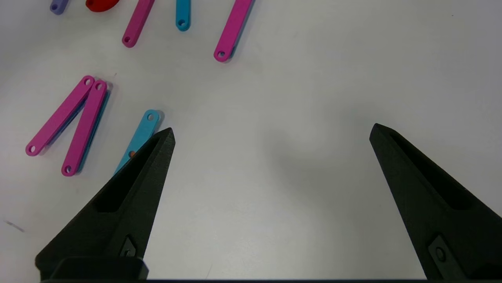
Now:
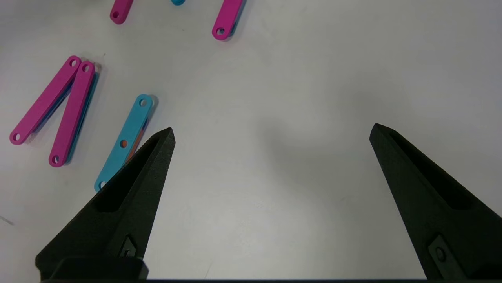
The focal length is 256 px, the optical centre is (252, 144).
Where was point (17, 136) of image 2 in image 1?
[32, 149]
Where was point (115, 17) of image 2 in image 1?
[126, 41]
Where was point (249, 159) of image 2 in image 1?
[246, 168]
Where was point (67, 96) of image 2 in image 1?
[80, 111]
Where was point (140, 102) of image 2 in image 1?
[148, 116]
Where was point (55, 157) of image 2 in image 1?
[67, 167]
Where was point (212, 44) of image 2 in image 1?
[213, 65]
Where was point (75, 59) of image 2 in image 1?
[89, 78]
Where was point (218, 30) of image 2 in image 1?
[219, 53]
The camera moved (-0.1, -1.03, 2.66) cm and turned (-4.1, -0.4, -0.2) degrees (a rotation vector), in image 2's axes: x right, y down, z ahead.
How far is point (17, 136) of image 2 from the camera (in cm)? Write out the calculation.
In image 1: (32, 149)
Lens distortion: small
Corrected for the turn = (32, 149) rotated by (4.1, 0.4, 0.2) degrees = (35, 130)
Disparity in x = 35 - 17 = 18 px
Pixels from centre = 35 - 252 = -217 px
Depth = (focal length × move right - pixels from centre × move ahead) / disparity = (256 × (-0.1) - (-217) × 2.66) / 18 = (-25.6 - (-577.22)) / 18 = 551.62 / 18 = 30.6 cm
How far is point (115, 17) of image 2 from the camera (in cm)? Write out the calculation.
In image 1: (126, 41)
Lens distortion: small
Corrected for the turn = (126, 41) rotated by (4.1, 0.4, 0.2) degrees = (125, 19)
Disparity in x = 125 - 115 = 10 px
Pixels from centre = 125 - 252 = -127 px
Depth = (focal length × move right - pixels from centre × move ahead) / disparity = (256 × (-0.1) - (-127) × 2.66) / 10 = (-25.6 - (-337.82)) / 10 = 312.22 / 10 = 31.2 cm
